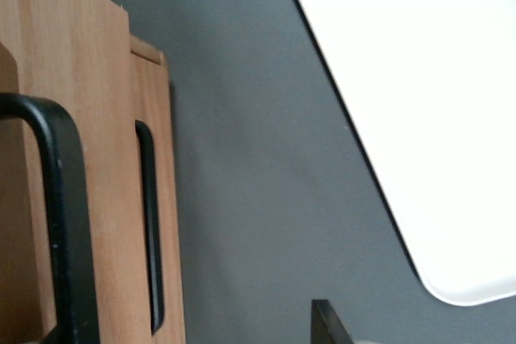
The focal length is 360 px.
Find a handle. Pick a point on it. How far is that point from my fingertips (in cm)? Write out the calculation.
Where the fingertips would meet: pixel (201, 306), depth ~ 15.5 cm
Handle: pixel (145, 137), depth ~ 27.2 cm
Forward = object depth - fingertip depth = 27.2 - 15.5 = 11.7 cm
Right of the fingertips ~ -4.9 cm
Down from the fingertips ~ -8.7 cm
Straight-line distance = sqrt(forward**2 + right**2 + down**2) = sqrt(11.7**2 + (-4.9)**2 + (-8.7)**2) = 15.4 cm
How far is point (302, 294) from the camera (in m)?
0.380
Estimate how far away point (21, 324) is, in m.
0.140
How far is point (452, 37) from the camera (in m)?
0.313
